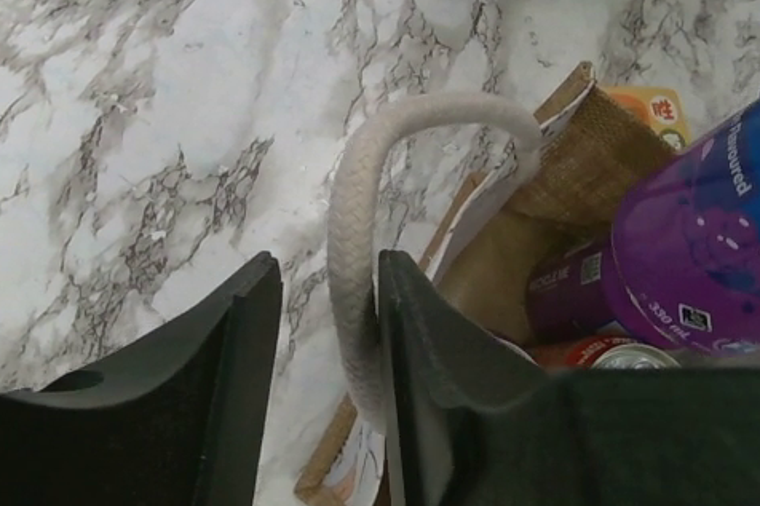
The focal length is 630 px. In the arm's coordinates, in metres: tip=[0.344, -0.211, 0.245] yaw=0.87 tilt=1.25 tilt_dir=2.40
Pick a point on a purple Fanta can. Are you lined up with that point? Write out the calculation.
Purple Fanta can: at (738, 246)
Spot straight below the gripper: (328, 264)
Offset right in the image ≈ 0.100 m
Offset up in the image ≈ 0.004 m
Image right, in the arm's axes = (cos(yaw), sin(yaw)) = (cos(0.87), sin(0.87)) = (0.645, 0.764)
Image up, in the arm's axes = (-sin(yaw), cos(yaw)) = (-0.764, 0.645)
Move = offset right × image right + offset up × image up = 0.100 × (0.645, 0.764) + 0.004 × (-0.764, 0.645) = (0.061, 0.079) m
Target = tip + move = (0.344, -0.211) + (0.061, 0.079) = (0.405, -0.132) m
Length of the move = √(0.061² + 0.079²) = 0.100 m
Lined up (within 0.02 m)? 0.100 ≥ 0.02, so no
